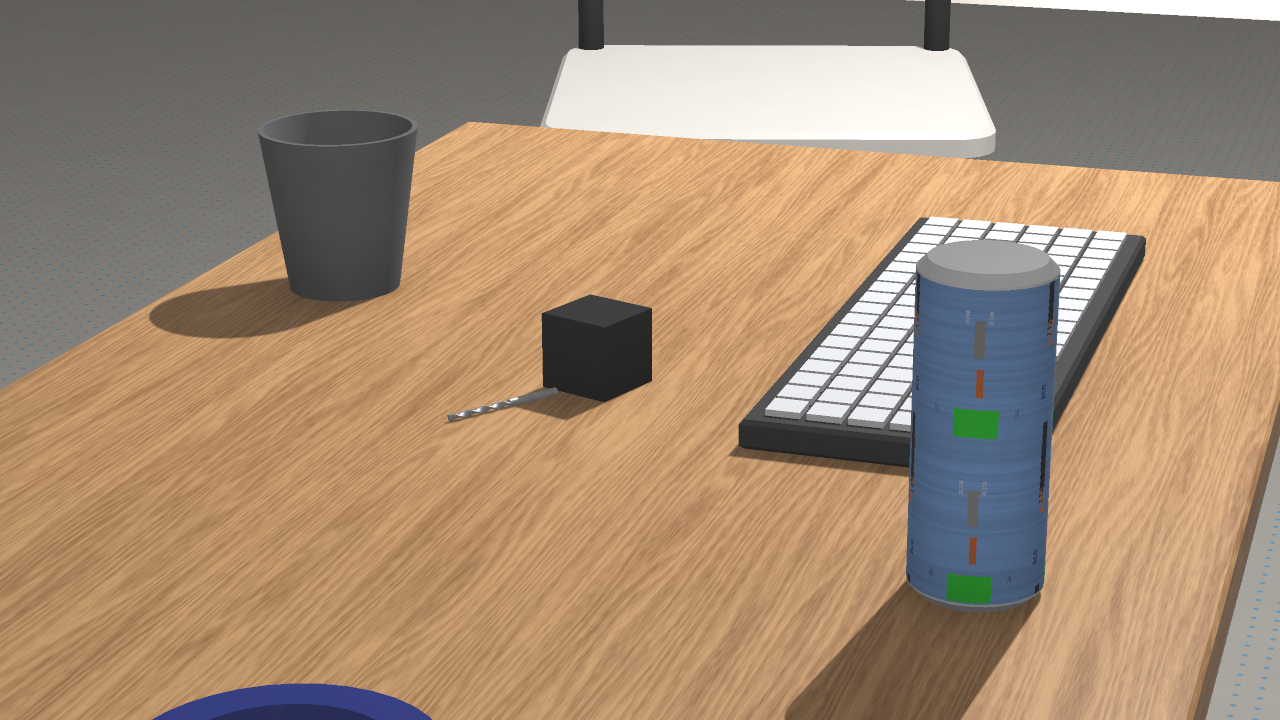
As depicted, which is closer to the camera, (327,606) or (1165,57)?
(327,606)

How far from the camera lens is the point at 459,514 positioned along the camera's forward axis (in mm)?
1027

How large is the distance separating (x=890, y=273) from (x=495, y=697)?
1.621ft

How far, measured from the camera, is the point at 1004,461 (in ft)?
2.979

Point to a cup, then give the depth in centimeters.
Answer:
[341, 199], 128.3 centimeters

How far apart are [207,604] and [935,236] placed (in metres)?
0.557

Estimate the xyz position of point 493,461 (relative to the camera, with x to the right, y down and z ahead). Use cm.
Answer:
(-6.5, 4.5, 108.5)

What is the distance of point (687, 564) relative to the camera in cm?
97.6

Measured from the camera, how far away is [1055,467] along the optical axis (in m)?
1.074

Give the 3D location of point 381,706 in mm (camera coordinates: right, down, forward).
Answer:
(-85, 114, 807)

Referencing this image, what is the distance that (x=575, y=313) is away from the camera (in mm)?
1165

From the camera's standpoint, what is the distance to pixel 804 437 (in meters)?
1.085

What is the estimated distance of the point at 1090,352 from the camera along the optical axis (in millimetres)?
1204

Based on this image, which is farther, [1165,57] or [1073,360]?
[1165,57]

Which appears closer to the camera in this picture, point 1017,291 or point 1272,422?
point 1017,291

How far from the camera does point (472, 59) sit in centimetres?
489.2

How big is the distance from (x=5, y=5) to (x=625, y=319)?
4.604 metres

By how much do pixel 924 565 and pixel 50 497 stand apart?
1.239ft
